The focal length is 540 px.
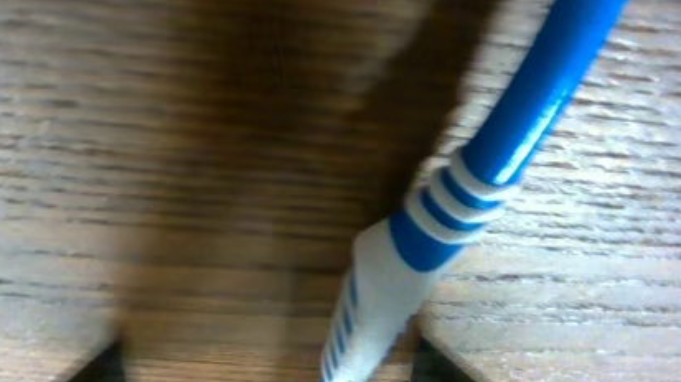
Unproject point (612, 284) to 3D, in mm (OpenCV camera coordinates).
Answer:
(44, 15, 93)

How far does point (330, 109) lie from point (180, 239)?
30 millimetres

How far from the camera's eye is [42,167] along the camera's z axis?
0.065 metres

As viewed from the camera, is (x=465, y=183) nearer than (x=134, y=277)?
Yes

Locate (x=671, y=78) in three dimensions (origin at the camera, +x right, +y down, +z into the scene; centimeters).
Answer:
(3.8, -1.3, 6.7)

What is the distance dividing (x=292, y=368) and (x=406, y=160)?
0.052 m

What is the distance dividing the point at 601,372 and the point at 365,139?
7.8 cm

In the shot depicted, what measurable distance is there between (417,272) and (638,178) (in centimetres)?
3.4

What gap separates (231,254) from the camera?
0.080 m

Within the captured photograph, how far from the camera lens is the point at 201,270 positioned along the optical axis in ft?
0.267

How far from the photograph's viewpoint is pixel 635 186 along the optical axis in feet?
0.257

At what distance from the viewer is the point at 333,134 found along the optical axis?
0.066 m

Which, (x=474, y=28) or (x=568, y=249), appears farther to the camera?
(x=568, y=249)

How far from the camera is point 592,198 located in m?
0.079

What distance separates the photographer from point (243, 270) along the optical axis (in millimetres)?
82

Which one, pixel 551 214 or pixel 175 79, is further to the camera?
pixel 551 214

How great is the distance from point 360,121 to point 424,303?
0.040m

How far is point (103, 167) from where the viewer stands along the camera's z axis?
6.7 cm

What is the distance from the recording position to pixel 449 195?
2.43 inches

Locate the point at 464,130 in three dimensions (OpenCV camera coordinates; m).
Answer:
(0.015, -0.008, 0.069)

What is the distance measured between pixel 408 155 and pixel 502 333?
0.047 meters
